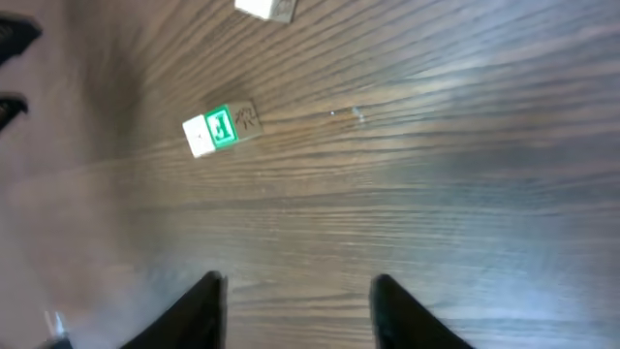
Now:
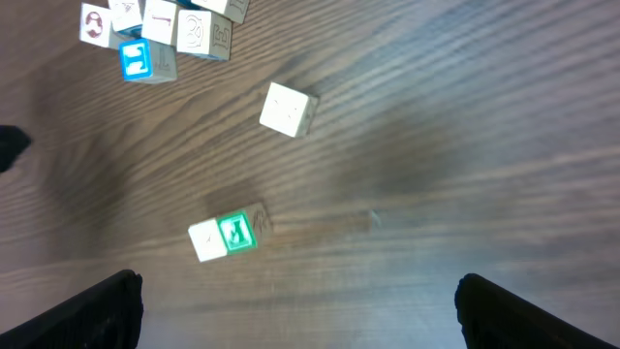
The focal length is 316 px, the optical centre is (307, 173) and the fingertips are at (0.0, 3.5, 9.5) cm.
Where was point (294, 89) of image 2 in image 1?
out of view
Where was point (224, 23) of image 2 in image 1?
out of view
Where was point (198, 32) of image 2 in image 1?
out of view
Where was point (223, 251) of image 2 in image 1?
[211, 146]
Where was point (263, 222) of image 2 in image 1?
[249, 120]
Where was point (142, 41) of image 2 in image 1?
out of view
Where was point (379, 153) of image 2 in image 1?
[363, 40]
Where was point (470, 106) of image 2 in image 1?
out of view
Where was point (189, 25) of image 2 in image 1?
out of view
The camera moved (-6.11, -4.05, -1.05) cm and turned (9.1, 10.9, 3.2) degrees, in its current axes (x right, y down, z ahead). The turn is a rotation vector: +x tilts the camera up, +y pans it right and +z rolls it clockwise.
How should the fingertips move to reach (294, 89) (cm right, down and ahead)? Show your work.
In image 1: out of view, so can't triangulate
Depth ≈ 21.7 cm
Right of the camera = (x - centre x) × depth / focal length = (294 - 307) × 21.7 / 316 = -0.9 cm
Down from the camera = (y - centre y) × depth / focal length = (89 - 173) × 21.7 / 316 = -5.8 cm
Offset = (right, down, depth) - fingertips = (-0.9, -5.8, 21.7) - (0.0, 3.5, 9.5) = (-0.9, -9.3, 12.2) cm
If I closed now, would that point be between the fingertips? no
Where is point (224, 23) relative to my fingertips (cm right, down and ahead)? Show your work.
In image 1: out of view, so can't triangulate
Depth ≈ 24.2 cm
Right of the camera = (x - centre x) × depth / focal length = (224 - 307) × 24.2 / 316 = -6.4 cm
Down from the camera = (y - centre y) × depth / focal length = (23 - 173) × 24.2 / 316 = -11.5 cm
Offset = (right, down, depth) - fingertips = (-6.4, -11.5, 24.2) - (0.0, 3.5, 9.5) = (-6.4, -15.0, 14.7) cm
If I closed now, would that point be between the fingertips? no
